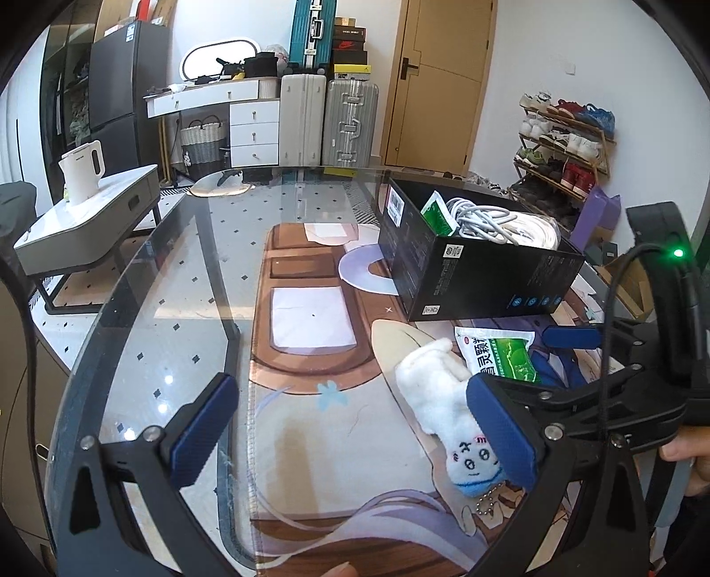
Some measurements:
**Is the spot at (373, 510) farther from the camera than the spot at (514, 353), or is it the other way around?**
the spot at (514, 353)

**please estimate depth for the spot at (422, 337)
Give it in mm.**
193 millimetres

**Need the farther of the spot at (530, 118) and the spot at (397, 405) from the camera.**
the spot at (530, 118)

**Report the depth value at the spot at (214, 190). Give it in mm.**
399 millimetres

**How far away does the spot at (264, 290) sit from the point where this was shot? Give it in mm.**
212 millimetres

